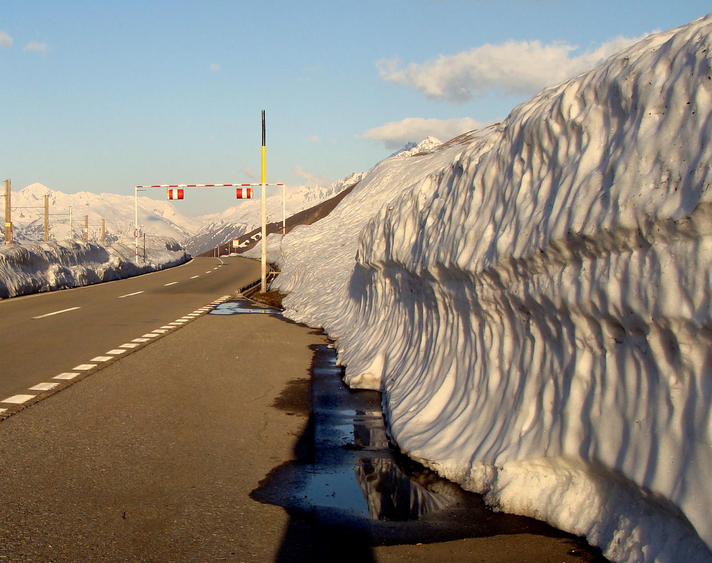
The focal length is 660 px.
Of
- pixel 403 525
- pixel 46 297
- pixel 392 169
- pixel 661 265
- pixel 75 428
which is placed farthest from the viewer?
pixel 392 169

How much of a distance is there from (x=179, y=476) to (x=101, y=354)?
18.6 feet

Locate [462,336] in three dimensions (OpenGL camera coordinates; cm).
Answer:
(92, -47, -568)

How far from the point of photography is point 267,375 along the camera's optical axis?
838 cm

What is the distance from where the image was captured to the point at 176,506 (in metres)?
3.94

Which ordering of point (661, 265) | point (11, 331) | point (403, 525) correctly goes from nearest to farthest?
point (661, 265) < point (403, 525) < point (11, 331)

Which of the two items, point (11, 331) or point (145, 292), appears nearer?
point (11, 331)

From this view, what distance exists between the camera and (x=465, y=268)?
17.6ft

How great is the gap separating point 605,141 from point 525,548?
2.36 meters

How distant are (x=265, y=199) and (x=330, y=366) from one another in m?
15.6

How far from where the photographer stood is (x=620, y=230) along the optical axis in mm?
3385

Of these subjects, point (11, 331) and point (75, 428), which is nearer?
point (75, 428)

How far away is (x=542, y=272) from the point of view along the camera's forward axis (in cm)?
424

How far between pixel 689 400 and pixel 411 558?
1.52 meters

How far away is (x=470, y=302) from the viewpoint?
542 centimetres

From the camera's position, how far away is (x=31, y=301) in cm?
1909

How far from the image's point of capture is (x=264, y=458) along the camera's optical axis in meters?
4.99

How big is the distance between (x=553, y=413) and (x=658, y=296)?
112cm

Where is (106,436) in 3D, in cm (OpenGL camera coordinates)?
(-205, -127, -541)

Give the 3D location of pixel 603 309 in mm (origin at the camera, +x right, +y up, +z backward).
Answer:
(1315, -151, -3510)

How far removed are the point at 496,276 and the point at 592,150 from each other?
3.91 feet

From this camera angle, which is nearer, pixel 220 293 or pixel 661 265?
pixel 661 265

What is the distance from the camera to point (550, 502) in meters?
3.73
